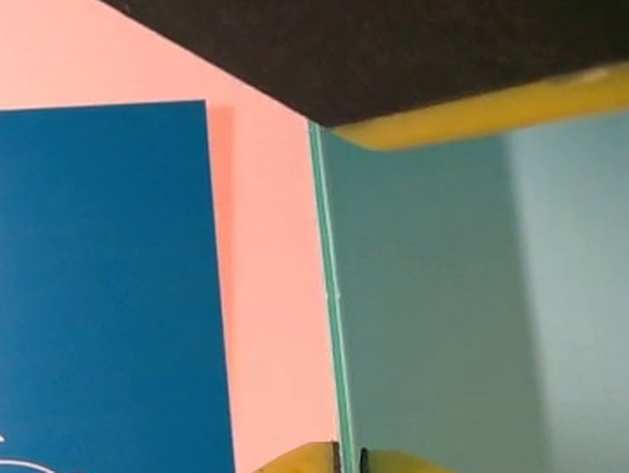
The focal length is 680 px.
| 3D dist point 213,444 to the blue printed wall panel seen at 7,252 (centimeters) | 16.1 |
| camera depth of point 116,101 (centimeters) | 41.3 |
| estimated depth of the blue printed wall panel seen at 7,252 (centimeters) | 39.7 |
